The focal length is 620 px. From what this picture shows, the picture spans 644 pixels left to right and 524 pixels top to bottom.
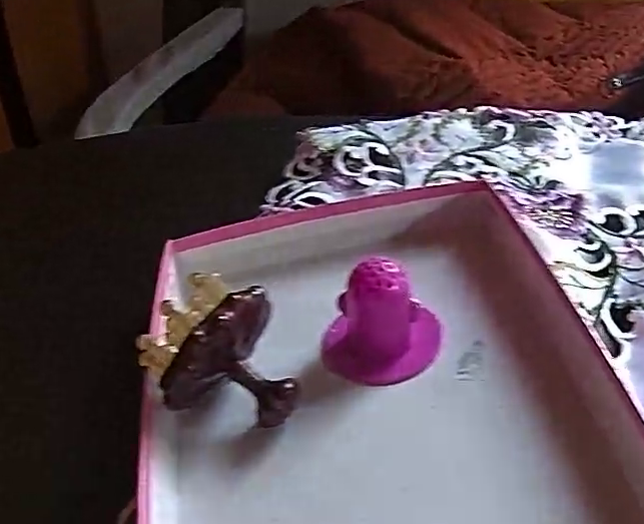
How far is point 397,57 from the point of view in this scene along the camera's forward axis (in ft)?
2.360

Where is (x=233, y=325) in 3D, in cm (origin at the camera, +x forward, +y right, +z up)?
(24.3, -3.5, -2.4)

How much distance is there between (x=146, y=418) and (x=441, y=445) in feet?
0.406

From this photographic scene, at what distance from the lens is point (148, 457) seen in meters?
0.228

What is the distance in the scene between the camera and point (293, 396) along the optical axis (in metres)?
0.256

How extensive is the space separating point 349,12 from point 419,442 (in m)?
0.735

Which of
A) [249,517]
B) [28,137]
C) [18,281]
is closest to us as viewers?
[249,517]

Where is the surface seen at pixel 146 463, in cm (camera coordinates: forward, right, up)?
(22.4, -7.1, -7.4)

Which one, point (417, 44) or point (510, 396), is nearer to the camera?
point (510, 396)

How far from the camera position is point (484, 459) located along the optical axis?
0.762 feet

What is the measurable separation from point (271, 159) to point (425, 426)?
0.940ft

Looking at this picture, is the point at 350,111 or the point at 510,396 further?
the point at 350,111

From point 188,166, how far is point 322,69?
367 mm

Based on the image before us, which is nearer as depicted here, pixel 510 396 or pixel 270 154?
pixel 510 396

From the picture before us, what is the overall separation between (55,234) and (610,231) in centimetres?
39.9

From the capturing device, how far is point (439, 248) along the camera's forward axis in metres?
0.350

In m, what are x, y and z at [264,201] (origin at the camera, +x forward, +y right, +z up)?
(0.430, -0.040, 0.042)

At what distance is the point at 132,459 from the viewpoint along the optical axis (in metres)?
0.267

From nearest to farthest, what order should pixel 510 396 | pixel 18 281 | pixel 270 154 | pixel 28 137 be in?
pixel 510 396 → pixel 18 281 → pixel 270 154 → pixel 28 137

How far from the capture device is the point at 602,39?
69.6cm

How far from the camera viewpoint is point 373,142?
17.45 inches

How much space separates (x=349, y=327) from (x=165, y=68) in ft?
2.134

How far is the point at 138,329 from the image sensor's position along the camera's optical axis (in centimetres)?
34.1
